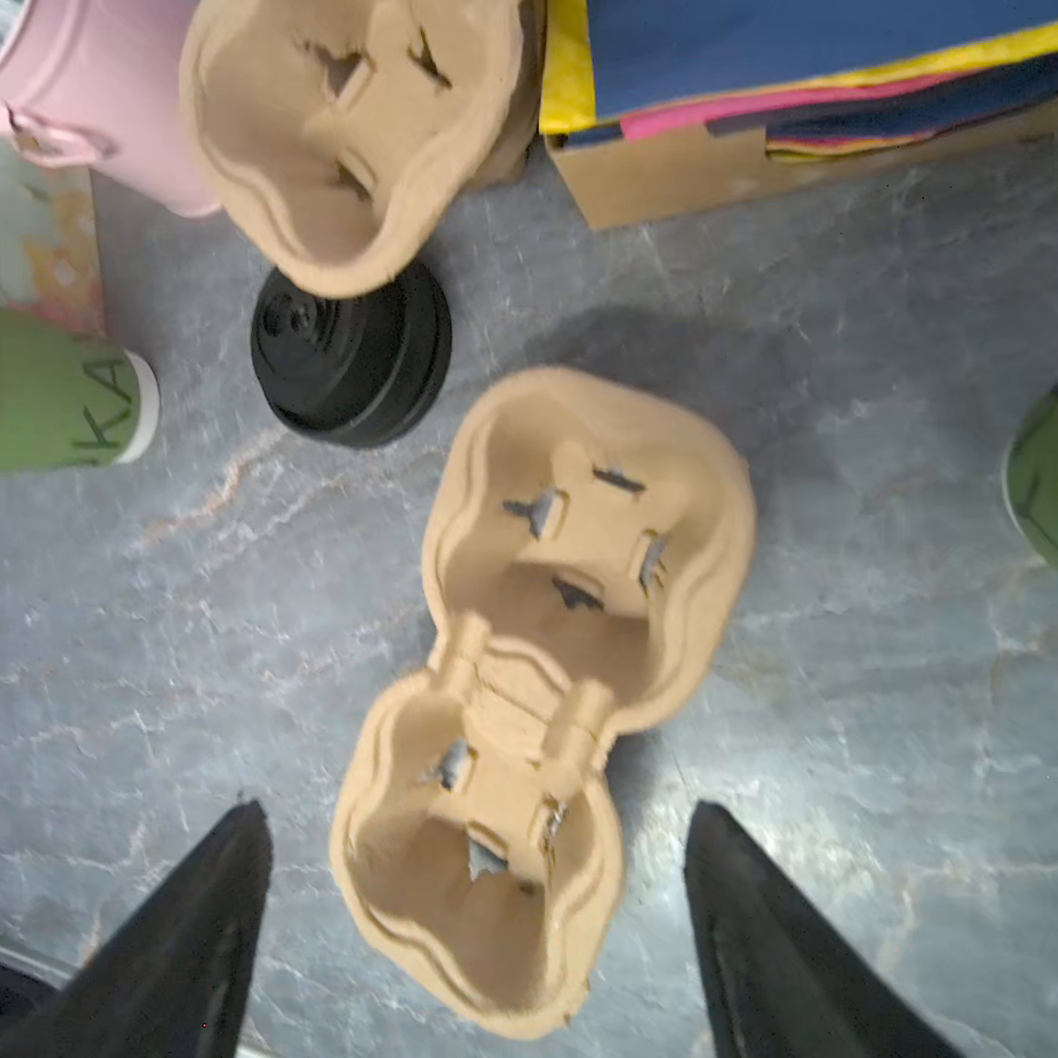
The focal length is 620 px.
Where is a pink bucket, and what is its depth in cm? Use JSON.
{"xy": [75, 86], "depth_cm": 24.9}
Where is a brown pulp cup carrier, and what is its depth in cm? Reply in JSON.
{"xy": [351, 60], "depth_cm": 22.6}
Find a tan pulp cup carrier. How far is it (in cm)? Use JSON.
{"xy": [590, 523], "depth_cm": 24.9}
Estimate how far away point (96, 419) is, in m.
0.316
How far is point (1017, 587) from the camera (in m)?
0.193
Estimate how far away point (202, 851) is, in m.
0.080
